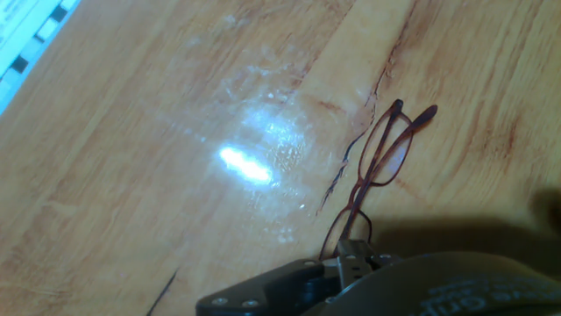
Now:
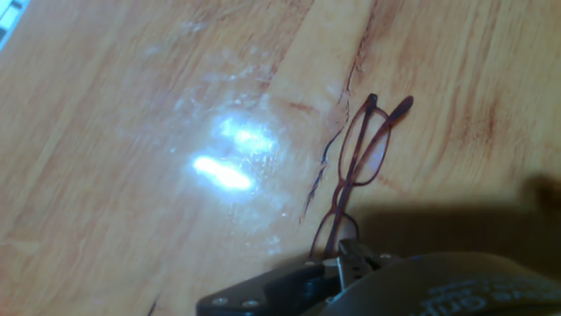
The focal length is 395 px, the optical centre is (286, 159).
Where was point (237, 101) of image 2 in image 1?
[270, 95]
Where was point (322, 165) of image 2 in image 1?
[343, 163]
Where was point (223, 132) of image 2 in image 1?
[253, 123]
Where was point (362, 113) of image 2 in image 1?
[387, 117]
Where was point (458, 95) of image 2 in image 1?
[481, 109]
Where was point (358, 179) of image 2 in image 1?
[376, 179]
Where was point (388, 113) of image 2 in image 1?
[412, 119]
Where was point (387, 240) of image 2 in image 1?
[399, 240]
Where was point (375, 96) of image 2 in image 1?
[401, 102]
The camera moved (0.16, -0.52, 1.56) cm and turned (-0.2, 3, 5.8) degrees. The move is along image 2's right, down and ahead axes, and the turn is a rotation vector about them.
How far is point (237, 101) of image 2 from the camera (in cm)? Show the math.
In image 1: (270, 95)
Lens distortion: small
Corrected for the turn = (270, 95) rotated by (0.2, -3, -5.8) degrees = (243, 96)
Disparity in x = 243 - 237 = 6 px, too small to triangulate
Depth by eye ≈ 25.5 cm
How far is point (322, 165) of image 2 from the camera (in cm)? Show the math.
In image 1: (343, 163)
Lens distortion: small
Corrected for the turn = (343, 163) rotated by (0.2, -3, -5.8) degrees = (322, 157)
Disparity in y = 157 - 165 = -8 px, too small to triangulate
Depth by eye ≈ 25.2 cm
